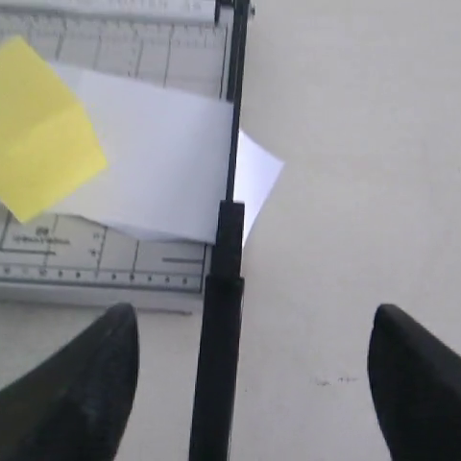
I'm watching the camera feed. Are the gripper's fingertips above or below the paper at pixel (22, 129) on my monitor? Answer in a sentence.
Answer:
In the picture, the gripper's fingertips are below the paper at pixel (22, 129).
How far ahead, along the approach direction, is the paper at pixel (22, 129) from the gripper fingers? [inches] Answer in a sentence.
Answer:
Moving straight along its axis, the tool tip reaches the level of the paper at pixel (22, 129) after 5.6 in.
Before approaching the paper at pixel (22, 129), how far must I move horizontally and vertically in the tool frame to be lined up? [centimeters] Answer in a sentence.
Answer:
Aligning the claw with the paper at pixel (22, 129) in the gripper's frame takes 11.8 cm left and 2.7 cm up.
